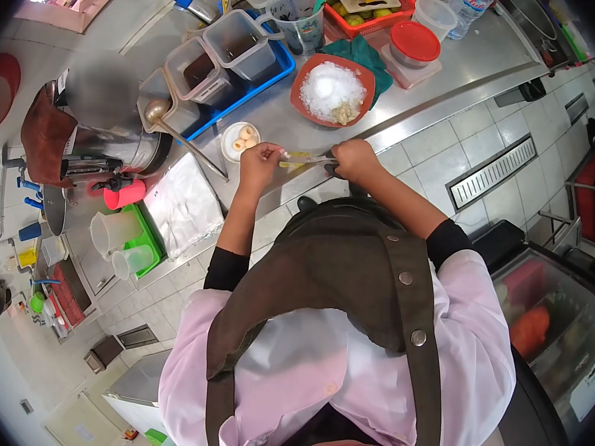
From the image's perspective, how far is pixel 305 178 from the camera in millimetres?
511

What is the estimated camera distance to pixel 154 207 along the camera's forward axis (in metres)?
0.601

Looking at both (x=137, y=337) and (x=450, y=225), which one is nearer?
(x=450, y=225)

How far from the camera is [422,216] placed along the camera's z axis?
32.8 centimetres

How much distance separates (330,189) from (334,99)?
924 millimetres

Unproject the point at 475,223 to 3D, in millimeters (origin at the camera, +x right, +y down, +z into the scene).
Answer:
(1157, -3, 1166)

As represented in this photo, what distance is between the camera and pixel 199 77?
412mm

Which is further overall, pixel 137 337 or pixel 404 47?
pixel 137 337

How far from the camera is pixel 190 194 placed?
0.583m

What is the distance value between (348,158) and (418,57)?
0.914 ft

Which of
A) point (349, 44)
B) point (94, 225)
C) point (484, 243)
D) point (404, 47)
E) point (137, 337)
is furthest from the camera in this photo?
point (137, 337)

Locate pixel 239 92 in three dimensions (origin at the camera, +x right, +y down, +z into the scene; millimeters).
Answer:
(-144, -324, 489)

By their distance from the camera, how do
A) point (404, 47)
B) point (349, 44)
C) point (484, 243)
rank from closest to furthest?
point (404, 47)
point (349, 44)
point (484, 243)

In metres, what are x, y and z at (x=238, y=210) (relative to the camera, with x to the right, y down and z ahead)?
(-0.105, -0.023, 0.400)

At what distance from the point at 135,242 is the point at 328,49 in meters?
0.850

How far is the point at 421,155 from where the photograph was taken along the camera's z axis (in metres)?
1.196

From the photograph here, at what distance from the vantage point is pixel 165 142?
570mm

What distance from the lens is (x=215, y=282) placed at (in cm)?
39.2

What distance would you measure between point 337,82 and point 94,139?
618 millimetres

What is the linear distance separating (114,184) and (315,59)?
0.539 metres

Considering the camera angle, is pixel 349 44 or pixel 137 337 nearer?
pixel 349 44

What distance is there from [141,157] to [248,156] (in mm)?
336

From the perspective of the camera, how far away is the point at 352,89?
17.14 inches
